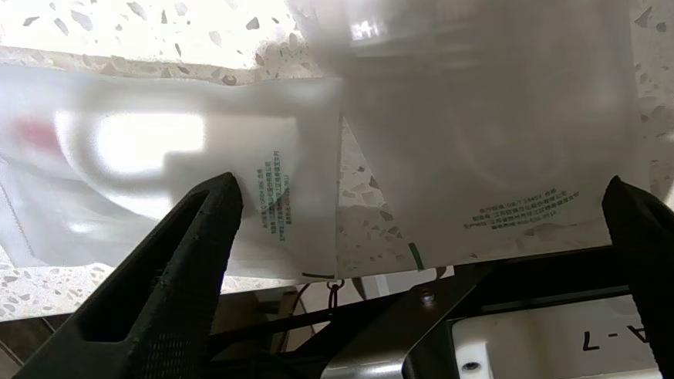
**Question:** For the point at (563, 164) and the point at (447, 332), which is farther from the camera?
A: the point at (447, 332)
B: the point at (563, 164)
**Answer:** A

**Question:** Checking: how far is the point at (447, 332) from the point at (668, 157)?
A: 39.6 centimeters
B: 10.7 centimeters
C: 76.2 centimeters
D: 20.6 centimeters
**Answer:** D

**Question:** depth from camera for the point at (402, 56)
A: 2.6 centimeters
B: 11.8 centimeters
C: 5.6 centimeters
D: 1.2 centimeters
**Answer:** B

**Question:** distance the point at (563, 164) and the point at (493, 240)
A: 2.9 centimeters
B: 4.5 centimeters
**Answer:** A

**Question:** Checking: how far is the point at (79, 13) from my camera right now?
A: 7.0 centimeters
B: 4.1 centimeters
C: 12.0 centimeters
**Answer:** C

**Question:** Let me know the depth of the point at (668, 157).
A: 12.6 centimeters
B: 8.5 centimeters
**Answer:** A

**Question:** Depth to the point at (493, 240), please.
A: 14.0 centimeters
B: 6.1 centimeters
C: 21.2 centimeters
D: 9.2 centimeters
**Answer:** A

